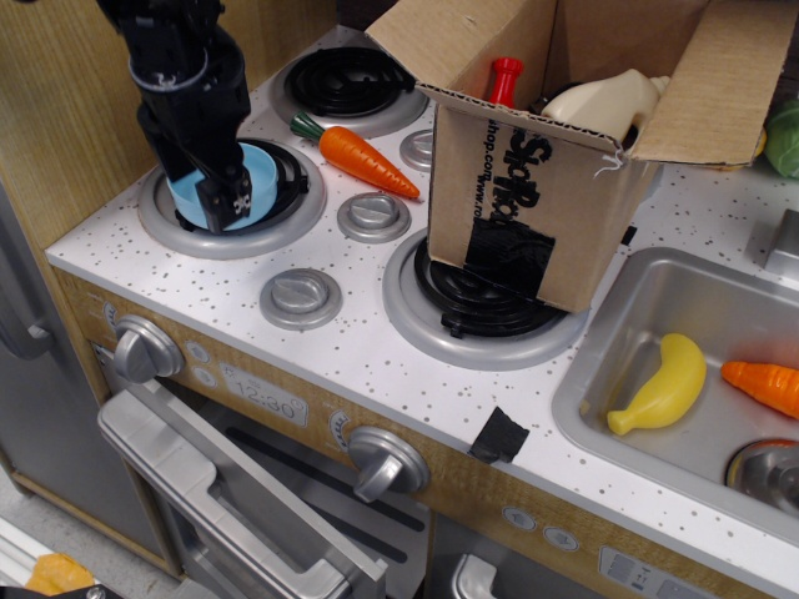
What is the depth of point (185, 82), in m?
0.381
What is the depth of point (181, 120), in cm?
40.3
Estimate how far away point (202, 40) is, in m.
0.369
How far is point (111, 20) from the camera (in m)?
0.361
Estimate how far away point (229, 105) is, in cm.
41.9
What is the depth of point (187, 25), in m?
0.354
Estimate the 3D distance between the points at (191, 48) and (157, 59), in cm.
1.8
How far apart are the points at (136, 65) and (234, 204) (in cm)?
8.7
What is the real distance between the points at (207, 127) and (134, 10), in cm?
7.8
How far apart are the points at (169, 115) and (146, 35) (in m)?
0.051
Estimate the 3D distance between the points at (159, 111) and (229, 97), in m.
0.039
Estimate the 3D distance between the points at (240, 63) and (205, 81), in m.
0.022
